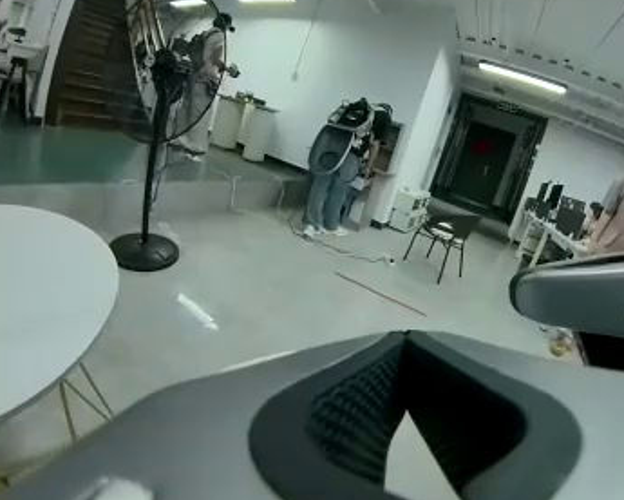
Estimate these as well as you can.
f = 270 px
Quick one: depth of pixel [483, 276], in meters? 2.53 m
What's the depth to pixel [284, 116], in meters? 3.64 m
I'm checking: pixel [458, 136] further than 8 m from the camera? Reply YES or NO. NO
